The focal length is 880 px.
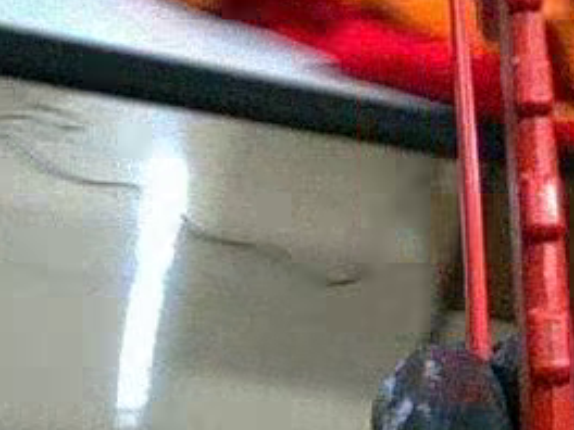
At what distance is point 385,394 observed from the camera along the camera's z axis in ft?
0.256

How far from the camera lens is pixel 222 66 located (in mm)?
457

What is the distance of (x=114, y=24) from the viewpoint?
48.0cm

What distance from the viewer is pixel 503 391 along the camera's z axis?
0.074 m

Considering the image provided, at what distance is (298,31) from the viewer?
0.519 meters

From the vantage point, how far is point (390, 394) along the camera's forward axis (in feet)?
0.250

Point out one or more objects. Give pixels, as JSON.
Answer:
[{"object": "red hanger", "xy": [538, 242]}]

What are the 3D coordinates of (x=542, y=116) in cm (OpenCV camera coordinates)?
(2.1, -0.8, 7.0)

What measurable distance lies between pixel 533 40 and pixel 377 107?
0.394 m

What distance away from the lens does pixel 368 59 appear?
18.55 inches

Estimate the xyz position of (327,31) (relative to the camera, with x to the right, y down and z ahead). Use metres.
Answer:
(0.024, -0.104, 0.512)

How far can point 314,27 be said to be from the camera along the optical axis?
1.693 feet
